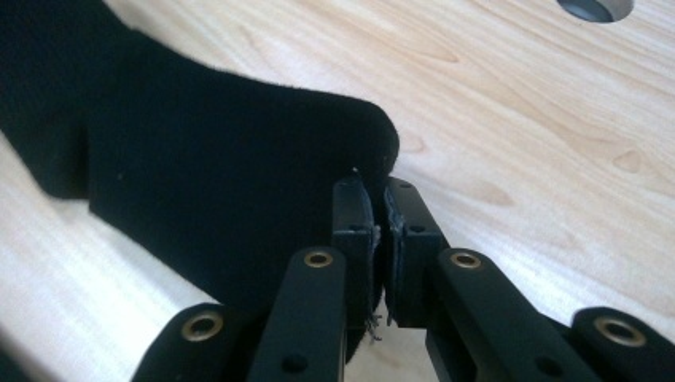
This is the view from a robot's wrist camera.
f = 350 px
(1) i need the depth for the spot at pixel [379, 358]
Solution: Around 14.4 cm.
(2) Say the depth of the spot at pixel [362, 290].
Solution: Around 7.7 cm.
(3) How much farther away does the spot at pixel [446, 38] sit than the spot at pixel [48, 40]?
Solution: 5.6 cm behind.
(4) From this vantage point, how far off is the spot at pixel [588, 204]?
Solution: The spot at pixel [588, 204] sits about 16.9 cm away.
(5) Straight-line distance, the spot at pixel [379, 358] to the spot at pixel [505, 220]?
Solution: My estimate is 8.8 cm.
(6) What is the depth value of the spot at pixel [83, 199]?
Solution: Maybe 17.1 cm.
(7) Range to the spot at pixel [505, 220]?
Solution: Roughly 16.6 cm.
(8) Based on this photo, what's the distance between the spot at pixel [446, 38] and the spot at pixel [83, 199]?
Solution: It comes to 22.1 cm.
